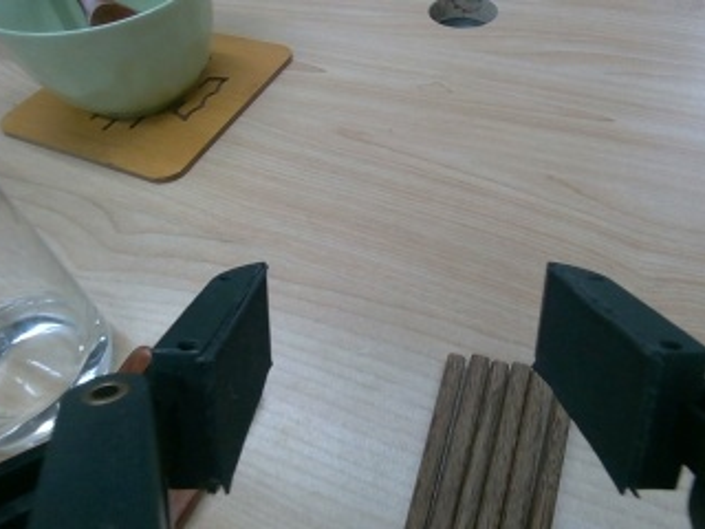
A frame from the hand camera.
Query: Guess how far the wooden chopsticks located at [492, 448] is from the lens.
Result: 16 centimeters.
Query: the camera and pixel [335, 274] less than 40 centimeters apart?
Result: Yes.
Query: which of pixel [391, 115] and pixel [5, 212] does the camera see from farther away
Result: Pixel [391, 115].
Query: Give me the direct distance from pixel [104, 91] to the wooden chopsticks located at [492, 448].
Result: 26 centimeters.
